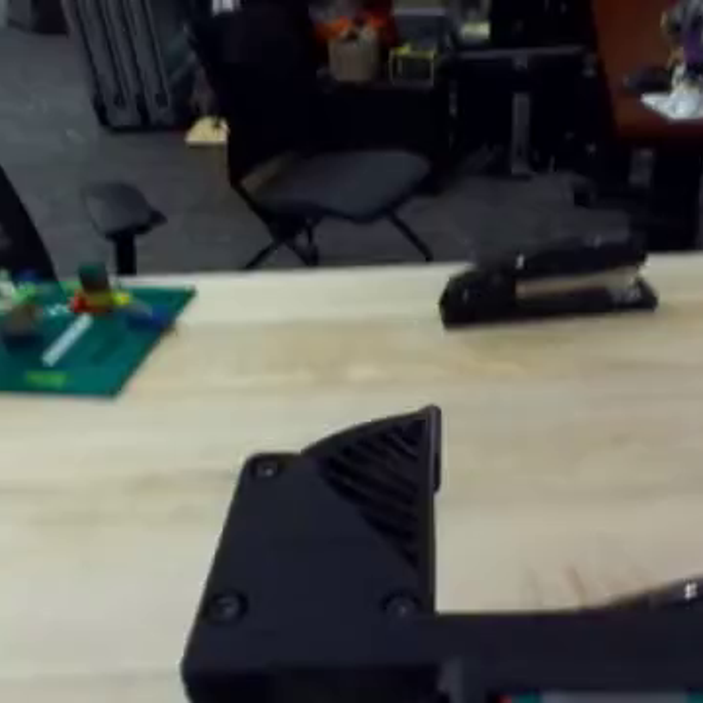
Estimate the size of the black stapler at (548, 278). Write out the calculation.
True span ≈ 16.2 cm
Edges: (446, 288), (636, 271)
Span in pixels = √((636 - 446)² + (288 - 271)²) = 191 px
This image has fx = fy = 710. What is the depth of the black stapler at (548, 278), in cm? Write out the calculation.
Distance from the camera = focal length · true span / span in pixels = 710 · 16.2 / 191 = 60.2 cm
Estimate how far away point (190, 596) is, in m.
0.366
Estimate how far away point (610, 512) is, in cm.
40.2
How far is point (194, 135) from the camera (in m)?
3.074
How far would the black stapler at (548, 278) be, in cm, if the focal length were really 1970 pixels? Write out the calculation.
Distance from the camera = focal length · true span / span in pixels = 1970 · 16.2 / 191 = 167.1 cm
